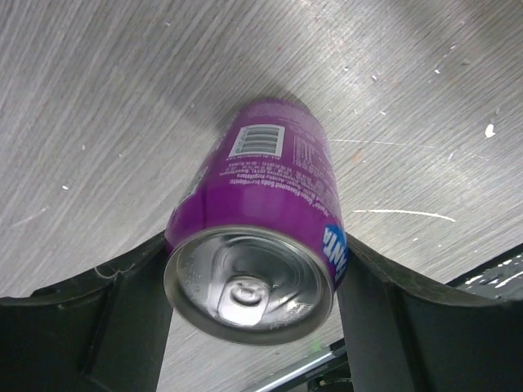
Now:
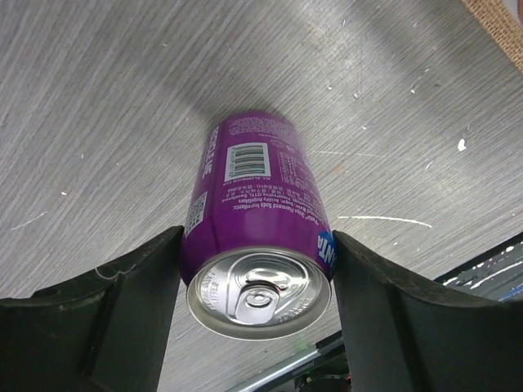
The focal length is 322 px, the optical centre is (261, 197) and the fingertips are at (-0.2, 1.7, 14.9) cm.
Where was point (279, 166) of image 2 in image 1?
[293, 149]
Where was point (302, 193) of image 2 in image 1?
[315, 179]
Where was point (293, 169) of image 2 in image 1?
[309, 155]
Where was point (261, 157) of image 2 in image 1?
[274, 138]
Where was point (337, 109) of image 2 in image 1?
[353, 93]
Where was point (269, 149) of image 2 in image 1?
[286, 132]
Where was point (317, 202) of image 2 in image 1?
[331, 192]
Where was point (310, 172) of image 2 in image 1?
[328, 162]
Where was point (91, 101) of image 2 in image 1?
[92, 88]
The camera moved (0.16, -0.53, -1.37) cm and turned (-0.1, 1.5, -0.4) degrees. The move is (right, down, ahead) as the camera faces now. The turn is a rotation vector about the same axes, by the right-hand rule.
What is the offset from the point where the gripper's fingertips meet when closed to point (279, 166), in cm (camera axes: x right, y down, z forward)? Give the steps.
In image 1: (293, 149)
Lens distortion: small
Corrected for the turn = (293, 149) rotated by (0.1, -1.5, 0.4) degrees = (285, 149)
Shift in y = 149 - 166 = -17 px
Pixels from centre = 149 - 197 = -48 px
Depth = (focal length · move down - pixels from centre · move ahead) / shift = (322 · (-0.53) - (-48) · (-1.37)) / (-17) = (-170.66 - 65.76) / (-17) = -236.42 / (-17) = 13.9 cm
Right of the camera = (x - centre x) · depth / focal length = (279 - 261) · 13.9 / 322 = 0.8 cm
Down from the camera = (y - centre y) · depth / focal length = (166 - 197) · 13.9 / 322 = -1.3 cm
Offset = (right, down, depth) - fingertips = (0.8, -1.3, 13.9) - (-0.2, 1.7, 14.9) = (1.0, -3.0, -1.0) cm
Would closing now pinch that exact spot? no
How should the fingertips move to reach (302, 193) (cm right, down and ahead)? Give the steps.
In image 1: (315, 179)
Lens distortion: small
Corrected for the turn = (315, 179) rotated by (0.1, -1.5, 0.4) degrees = (306, 179)
Shift in y = 179 - 193 = -14 px
Pixels from centre = 179 - 197 = -18 px
Depth = (focal length · move down - pixels from centre · move ahead) / shift = (322 · (-0.53) - (-18) · (-1.37)) / (-14) = (-170.66 - 24.66) / (-14) = -195.32 / (-14) = 14.0 cm
Right of the camera = (x - centre x) · depth / focal length = (302 - 261) · 14.0 / 322 = 1.8 cm
Down from the camera = (y - centre y) · depth / focal length = (193 - 197) · 14.0 / 322 = -0.2 cm
Offset = (right, down, depth) - fingertips = (1.8, -0.2, 14.0) - (-0.2, 1.7, 14.9) = (2.0, -1.9, -0.9) cm
Would closing now pinch that exact spot? no
